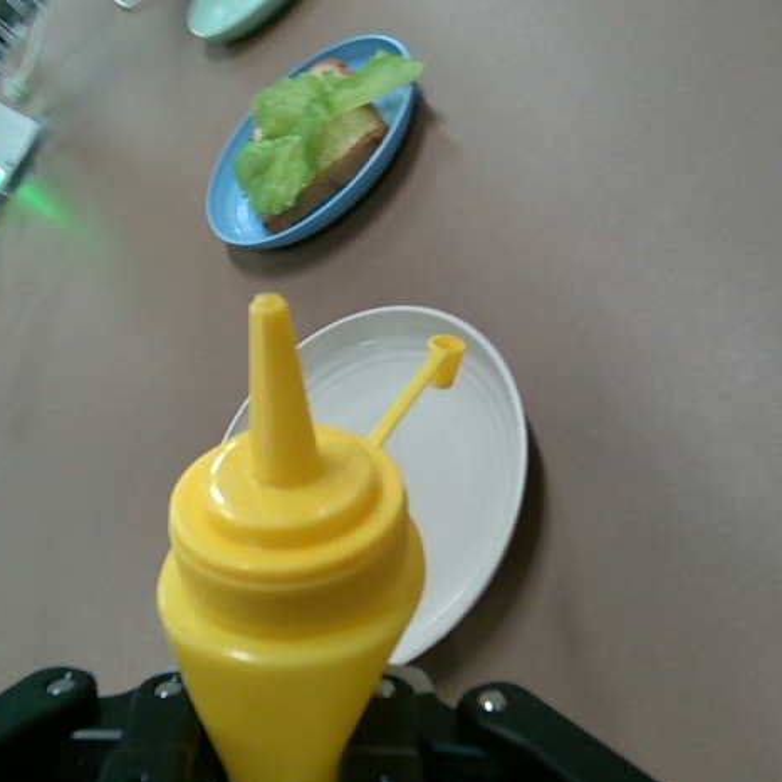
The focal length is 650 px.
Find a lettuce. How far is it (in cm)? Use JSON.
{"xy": [276, 163], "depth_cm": 49.0}
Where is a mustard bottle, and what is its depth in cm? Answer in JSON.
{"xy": [291, 583], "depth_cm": 8.9}
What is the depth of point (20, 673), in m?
0.455
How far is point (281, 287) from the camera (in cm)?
47.4
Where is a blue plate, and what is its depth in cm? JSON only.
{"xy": [234, 222], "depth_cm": 52.0}
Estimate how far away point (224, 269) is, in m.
0.529
